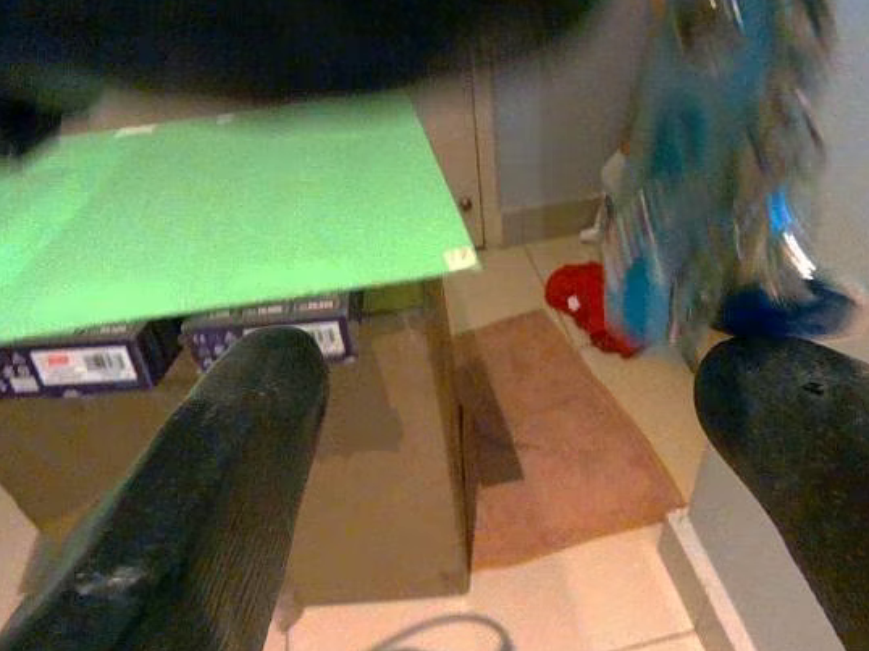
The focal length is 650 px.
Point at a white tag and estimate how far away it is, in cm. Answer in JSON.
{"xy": [104, 362], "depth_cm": 52.7}
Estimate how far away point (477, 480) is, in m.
1.02
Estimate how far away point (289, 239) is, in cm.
59.0
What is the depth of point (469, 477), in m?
1.02
